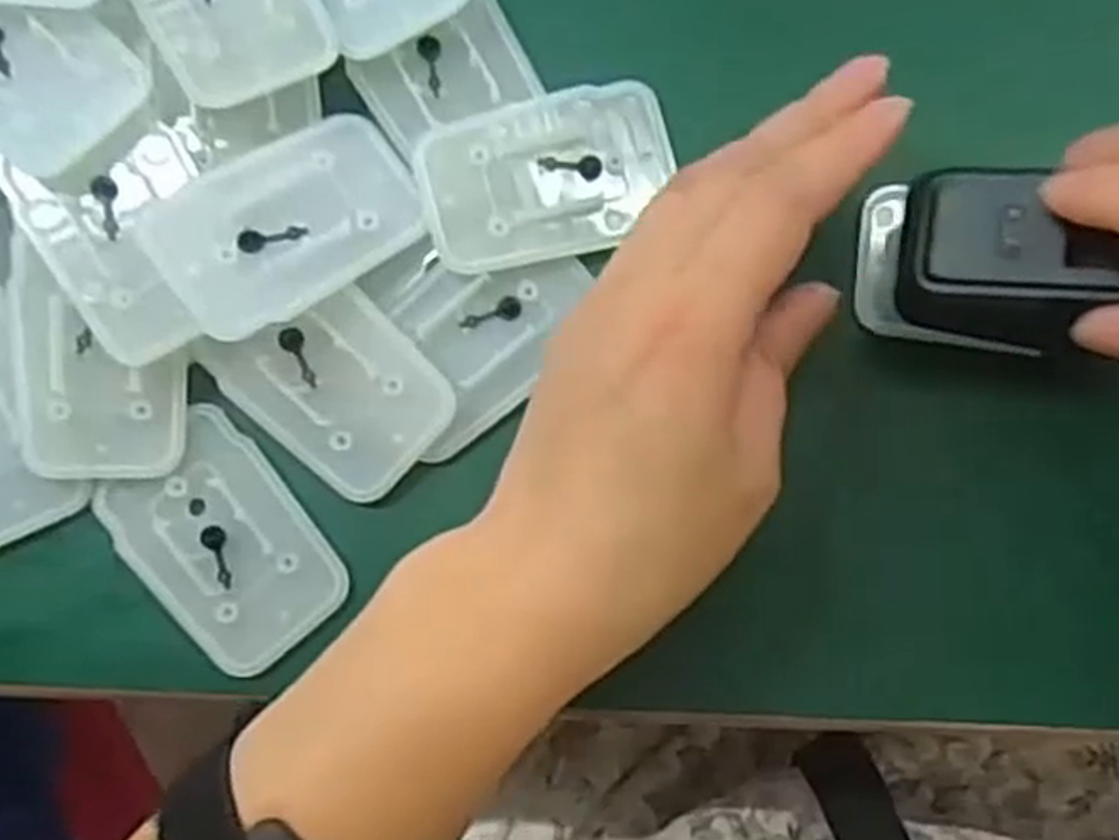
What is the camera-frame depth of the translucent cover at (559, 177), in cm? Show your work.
Edge pixels: (424, 213), (671, 145)
Physical size across the line of sight ≈ 7.1 cm
Size in the image = √((671 − 424)² + (213 − 145)²) = 256 px
Focal length ≈ 1120 px
Distance = focal length × physical size / size in the image = 1120 × 7.1 / 256 = 31.1 cm
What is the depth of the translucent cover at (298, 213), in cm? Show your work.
Edge pixels: (172, 292), (397, 156)
Physical size across the line of sight ≈ 7.0 cm
Size in the image = √((397 − 172)² + (292 − 156)²) = 263 px
Distance = focal length × physical size / size in the image = 1120 × 7.0 / 263 = 29.8 cm
